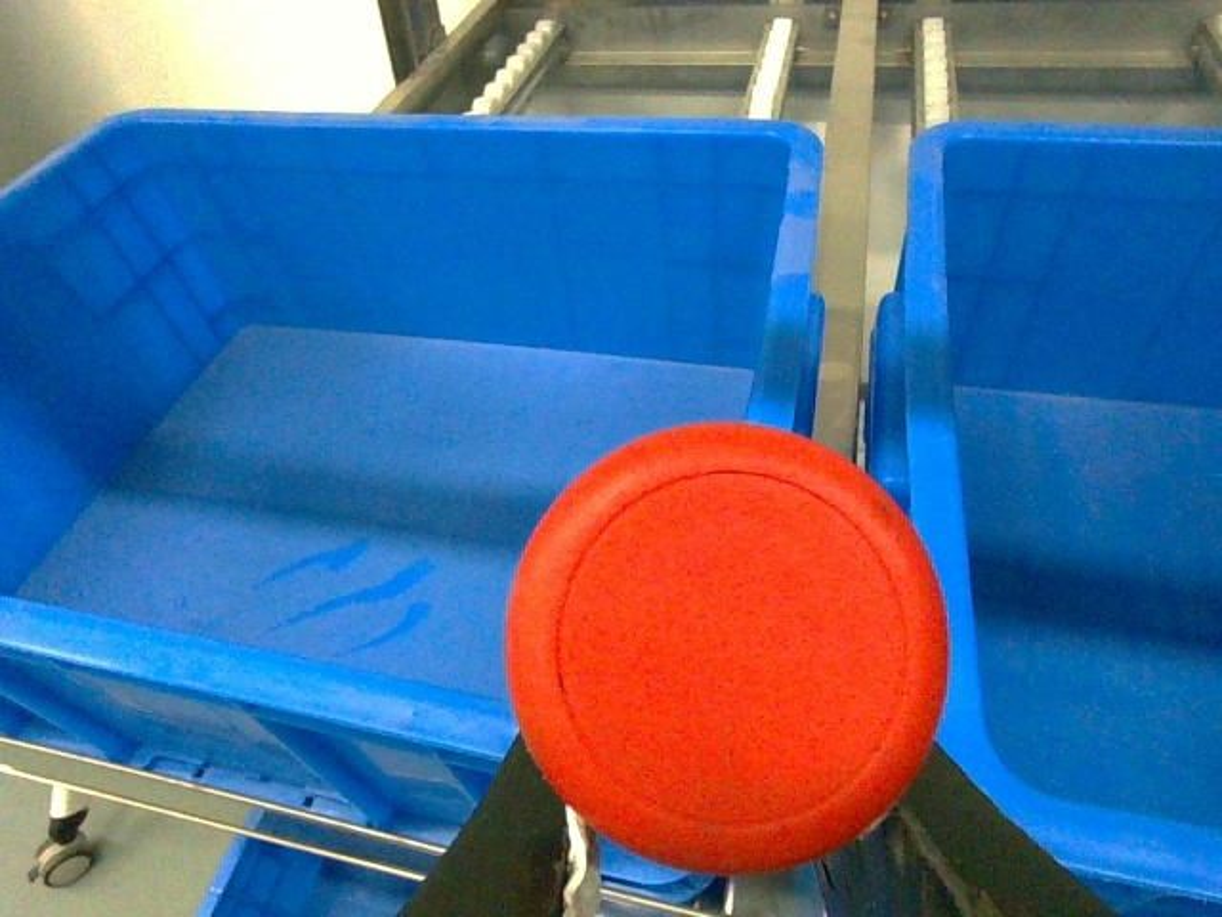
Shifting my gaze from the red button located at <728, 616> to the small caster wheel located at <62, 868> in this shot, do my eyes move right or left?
left
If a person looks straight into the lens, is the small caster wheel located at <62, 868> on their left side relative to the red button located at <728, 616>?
no
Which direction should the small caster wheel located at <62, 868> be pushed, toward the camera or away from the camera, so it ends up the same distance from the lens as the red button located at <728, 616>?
toward the camera
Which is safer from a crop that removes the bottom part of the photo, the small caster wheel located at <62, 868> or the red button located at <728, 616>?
the red button
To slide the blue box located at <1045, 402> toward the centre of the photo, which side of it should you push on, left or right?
right
